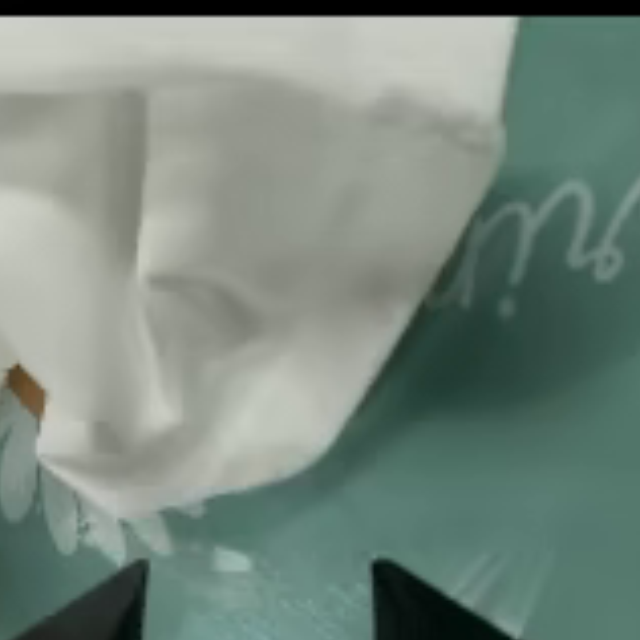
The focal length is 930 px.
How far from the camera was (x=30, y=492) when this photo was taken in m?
0.28

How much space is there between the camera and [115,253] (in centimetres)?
20.3

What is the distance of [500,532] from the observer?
198 mm

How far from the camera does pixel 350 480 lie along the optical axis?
216 millimetres

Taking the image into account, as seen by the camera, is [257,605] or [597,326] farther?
[257,605]

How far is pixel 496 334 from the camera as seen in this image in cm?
18.7

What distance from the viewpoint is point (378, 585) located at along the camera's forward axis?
0.18m

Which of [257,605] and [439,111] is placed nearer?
[439,111]

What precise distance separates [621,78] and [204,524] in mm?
149

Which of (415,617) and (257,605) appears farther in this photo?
(257,605)

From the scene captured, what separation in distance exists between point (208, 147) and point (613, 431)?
0.316ft

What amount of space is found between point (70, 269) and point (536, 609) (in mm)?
125

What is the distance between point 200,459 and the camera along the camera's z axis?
0.686 feet

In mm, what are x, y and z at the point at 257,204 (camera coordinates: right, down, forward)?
(-13, -23, 190)

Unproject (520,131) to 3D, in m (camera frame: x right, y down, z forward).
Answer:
(0.036, -0.034, 0.175)

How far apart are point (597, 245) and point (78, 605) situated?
4.46 inches

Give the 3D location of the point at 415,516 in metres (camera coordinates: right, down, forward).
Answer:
(0.022, 0.044, 0.208)

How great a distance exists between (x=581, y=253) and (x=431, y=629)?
0.07m

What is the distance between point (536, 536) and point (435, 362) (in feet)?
0.14

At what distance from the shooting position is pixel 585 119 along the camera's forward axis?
0.17 m

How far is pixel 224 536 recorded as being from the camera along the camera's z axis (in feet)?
0.80
